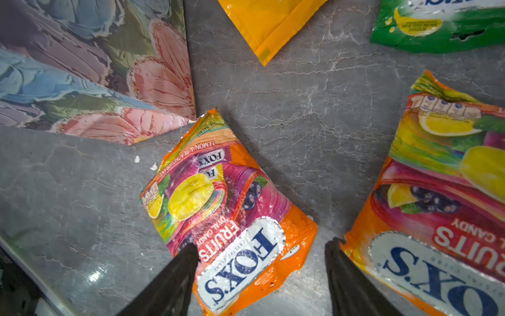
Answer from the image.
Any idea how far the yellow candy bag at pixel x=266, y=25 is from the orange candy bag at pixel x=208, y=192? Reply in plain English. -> The actual distance between the yellow candy bag at pixel x=266, y=25 and the orange candy bag at pixel x=208, y=192 is close to 5.7 inches.
